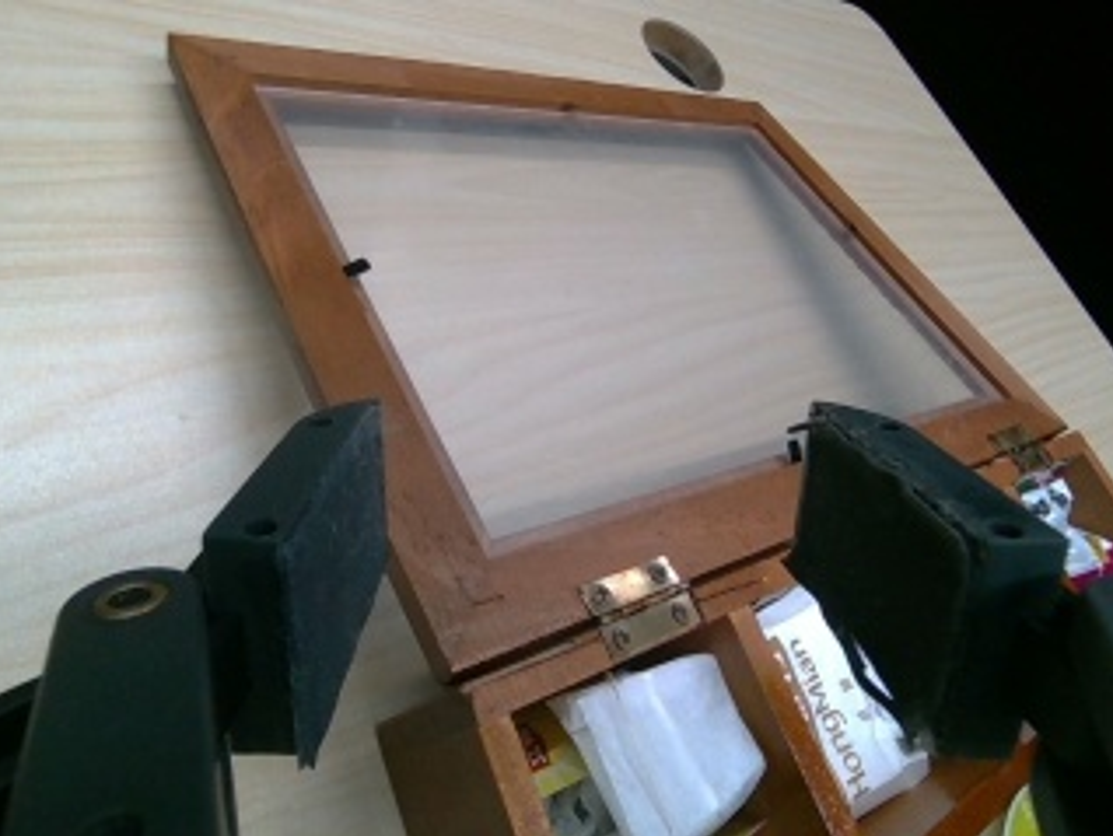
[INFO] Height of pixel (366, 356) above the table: 0.036 metres
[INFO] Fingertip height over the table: 0.087 metres
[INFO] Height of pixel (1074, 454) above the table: 0.052 metres
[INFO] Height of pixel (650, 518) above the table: 0.046 metres
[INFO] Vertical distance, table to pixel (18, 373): 0.000 metres
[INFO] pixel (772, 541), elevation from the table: 0.050 metres
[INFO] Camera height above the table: 0.173 metres
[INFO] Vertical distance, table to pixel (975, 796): 0.048 metres
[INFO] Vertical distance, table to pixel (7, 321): 0.000 metres
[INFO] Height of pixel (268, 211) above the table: 0.027 metres
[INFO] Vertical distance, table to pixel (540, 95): 0.015 metres
